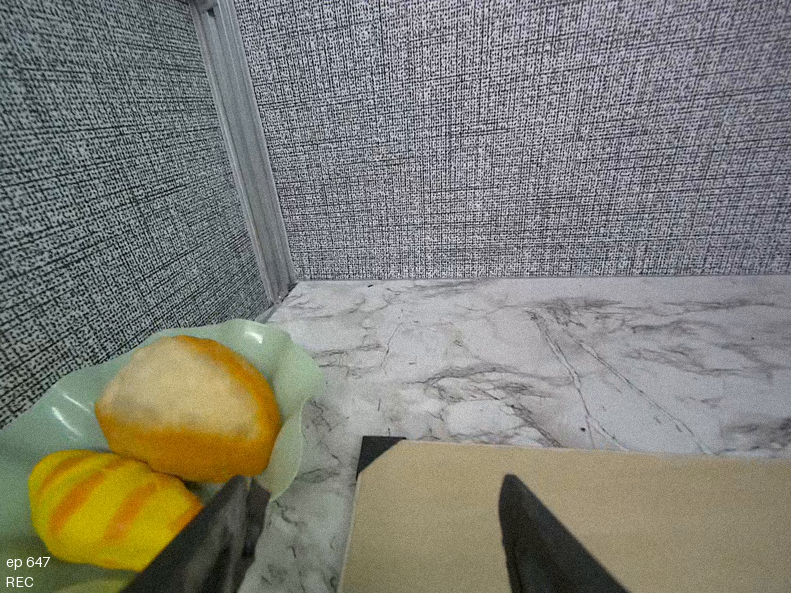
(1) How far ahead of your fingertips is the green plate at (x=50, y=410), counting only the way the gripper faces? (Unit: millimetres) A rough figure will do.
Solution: 128
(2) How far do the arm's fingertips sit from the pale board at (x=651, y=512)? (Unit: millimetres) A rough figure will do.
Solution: 205
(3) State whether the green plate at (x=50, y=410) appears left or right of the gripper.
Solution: left
